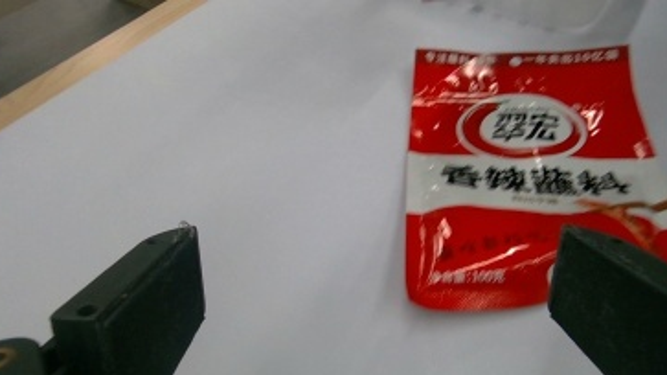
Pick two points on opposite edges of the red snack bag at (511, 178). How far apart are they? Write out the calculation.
True span: about 15.7 cm
Edge pixels: (406, 180), (662, 176)
Span in the image = sqrt((662 - 406)^2 + (180 - 176)^2) = 256 px
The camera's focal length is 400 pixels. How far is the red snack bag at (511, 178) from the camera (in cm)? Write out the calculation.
Distance = focal length * true span / span in the image = 400 * 15.7 / 256 = 24.5 cm
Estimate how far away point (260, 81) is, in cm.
34.8
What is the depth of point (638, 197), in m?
0.232
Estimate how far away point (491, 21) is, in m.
0.375
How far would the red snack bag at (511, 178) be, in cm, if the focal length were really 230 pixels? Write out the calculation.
Distance = focal length * true span / span in the image = 230 * 15.7 / 256 = 14.1 cm
